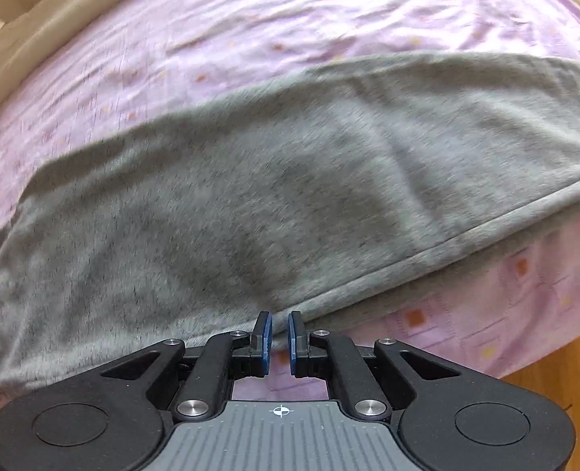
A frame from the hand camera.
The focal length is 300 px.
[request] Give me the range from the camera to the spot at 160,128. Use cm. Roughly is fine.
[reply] 23 centimetres
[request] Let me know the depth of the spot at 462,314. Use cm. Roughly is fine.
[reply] 16 centimetres
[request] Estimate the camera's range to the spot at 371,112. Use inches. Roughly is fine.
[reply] 8 inches
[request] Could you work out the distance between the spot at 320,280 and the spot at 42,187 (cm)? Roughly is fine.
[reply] 31 centimetres
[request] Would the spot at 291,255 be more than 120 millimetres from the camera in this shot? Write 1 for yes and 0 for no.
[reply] 1
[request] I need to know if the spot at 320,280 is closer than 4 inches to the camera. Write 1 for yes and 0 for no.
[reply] 0
